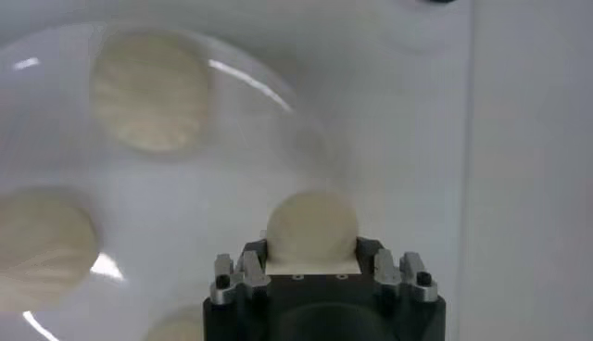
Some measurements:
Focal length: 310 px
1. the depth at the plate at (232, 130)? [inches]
Depth: 10.2 in.
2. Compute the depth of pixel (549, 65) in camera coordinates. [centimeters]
38.0 cm.
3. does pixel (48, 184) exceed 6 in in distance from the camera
yes
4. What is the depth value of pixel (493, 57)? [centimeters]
35.0 cm, roughly.
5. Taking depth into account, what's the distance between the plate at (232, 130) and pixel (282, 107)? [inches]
That's roughly 1.8 in.
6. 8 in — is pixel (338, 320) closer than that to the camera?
yes
